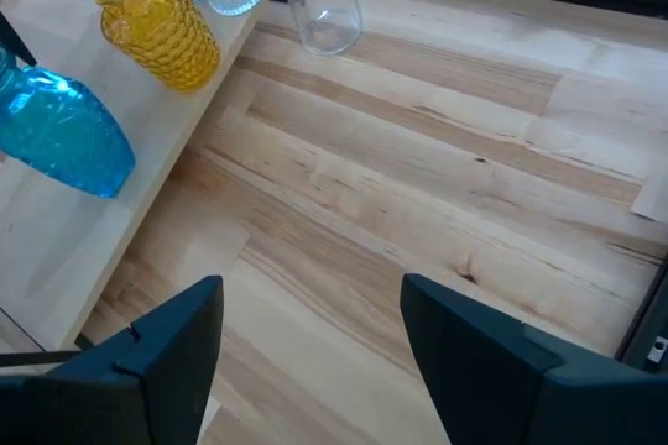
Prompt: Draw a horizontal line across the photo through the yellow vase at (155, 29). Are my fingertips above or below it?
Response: Below.

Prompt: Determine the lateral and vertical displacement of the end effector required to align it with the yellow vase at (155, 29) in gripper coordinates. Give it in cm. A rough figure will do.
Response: Left: 10 cm, up: 9 cm.

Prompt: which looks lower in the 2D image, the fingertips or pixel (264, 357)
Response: Pixel (264, 357).

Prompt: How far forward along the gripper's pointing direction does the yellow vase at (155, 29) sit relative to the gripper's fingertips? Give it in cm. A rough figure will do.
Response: 22 cm.

